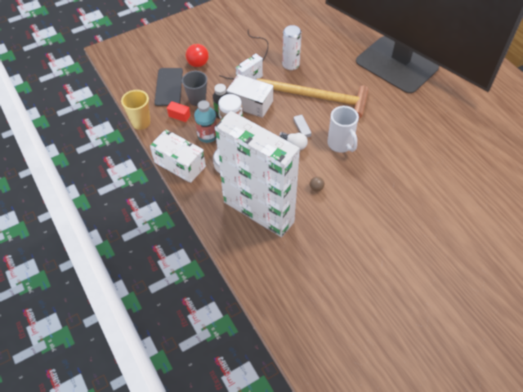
Operator: How far does the cup seen at 195,82 lie from the point of view of this shot, in m? A rough figure will do.
Robot: 1.7 meters
Operator: Tell me how far into the scene the bulb seen at 295,139 sits, measured from the camera. Give it in m. A rough figure will do.
Robot: 1.5 meters
Operator: Answer this for the image: the monitor seen at 435,37 closer to the camera than the point at 181,287? Yes or no?
Robot: Yes
Operator: I need to know: is the point at 343,117 over 3 meters from the camera? Yes or no?
Robot: No
Operator: If you stretched a string from the point at 343,117 straight to the monitor seen at 435,37, how long would it be, in m? A rough figure will do.
Robot: 0.4 meters
Operator: How far does the camera sit from the hammer seen at 324,94, in m? A rough figure will do.
Robot: 1.7 meters
Operator: Of the point at 305,144 and the point at 90,366, which one is farther from the camera?
Robot: The point at 90,366
